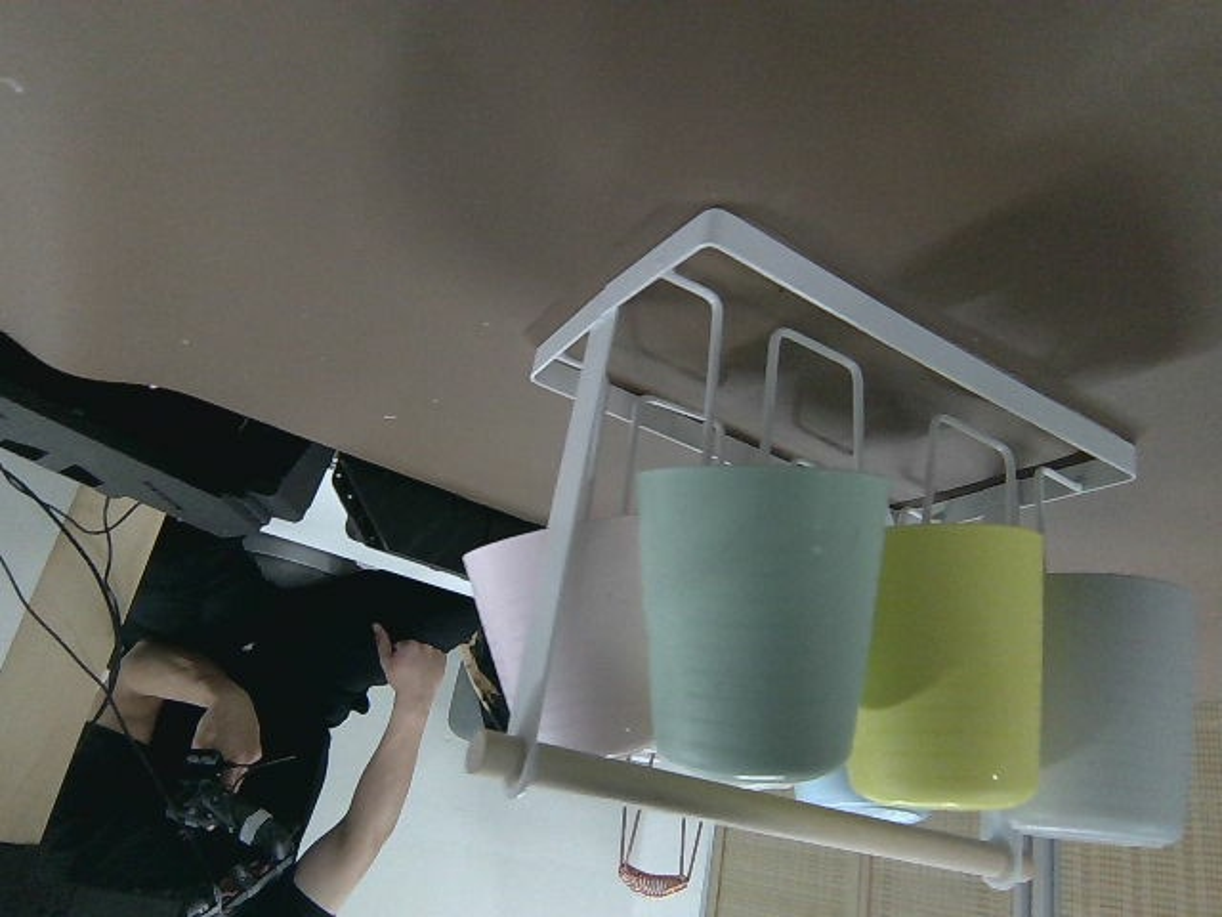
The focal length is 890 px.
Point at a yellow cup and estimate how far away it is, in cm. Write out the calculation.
Position in the image: (948, 721)
Edges: (943, 809), (949, 526)
Size in pixels = sqrt((949 - 943)**2 + (809 - 526)**2) = 283 px
True size ~ 8.3 cm
Distance = focal length * true size / size in pixels = 890 * 8.3 / 283 = 26.1 cm
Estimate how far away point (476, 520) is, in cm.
57.8
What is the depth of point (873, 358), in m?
0.333
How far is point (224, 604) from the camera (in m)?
1.389
